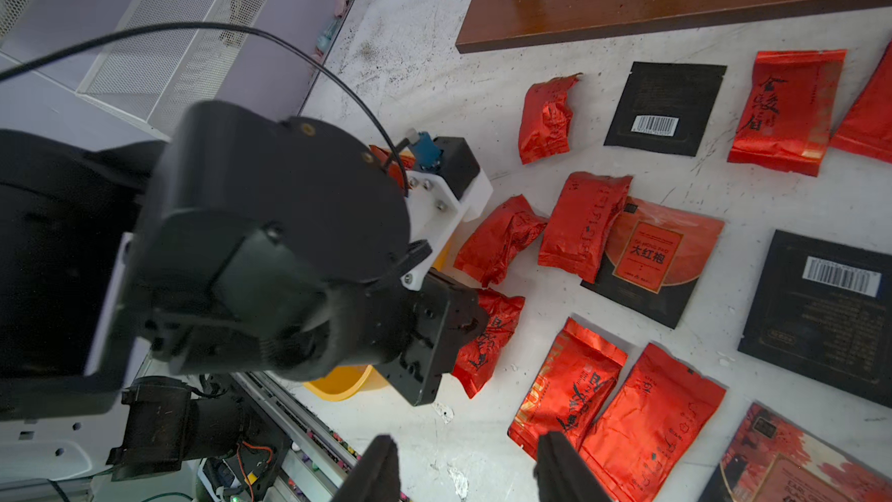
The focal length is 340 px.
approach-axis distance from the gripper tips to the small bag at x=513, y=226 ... 24 centimeters
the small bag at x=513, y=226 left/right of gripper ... right
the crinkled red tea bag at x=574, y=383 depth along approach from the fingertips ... 14 centimeters
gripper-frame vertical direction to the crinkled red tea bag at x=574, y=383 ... down
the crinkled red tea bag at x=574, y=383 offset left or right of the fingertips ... 9 centimeters to the right
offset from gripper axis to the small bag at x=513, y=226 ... 4 centimeters to the right; 3 centimeters down
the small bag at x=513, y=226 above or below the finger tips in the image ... above
